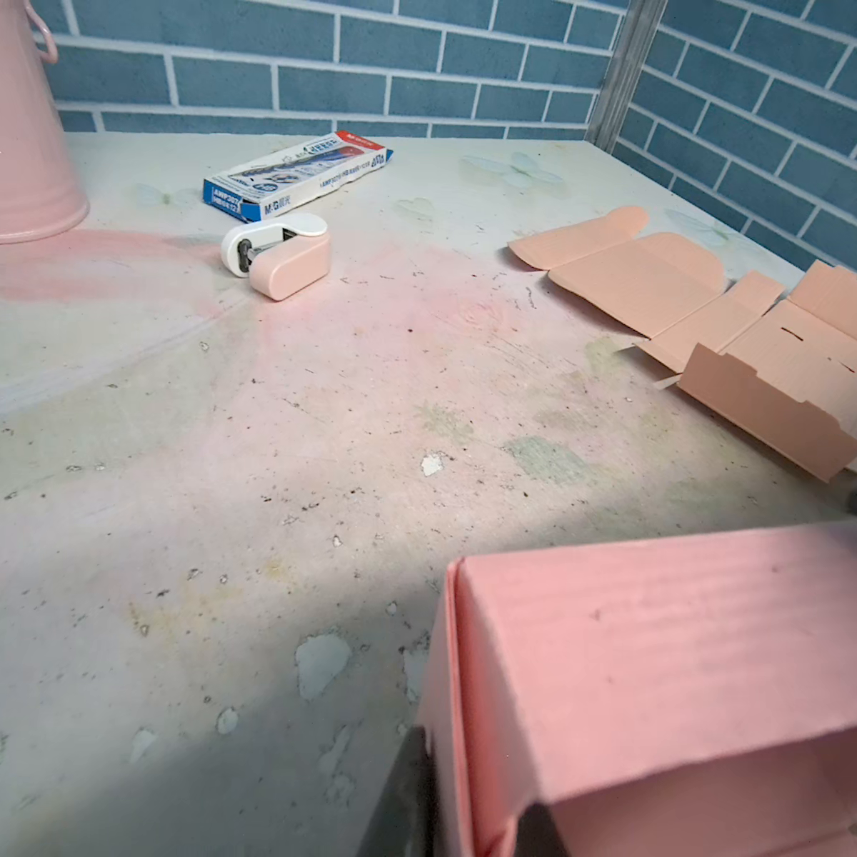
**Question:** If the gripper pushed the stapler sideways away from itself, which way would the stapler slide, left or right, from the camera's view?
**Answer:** left

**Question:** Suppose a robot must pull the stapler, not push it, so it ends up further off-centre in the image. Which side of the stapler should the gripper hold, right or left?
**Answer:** left

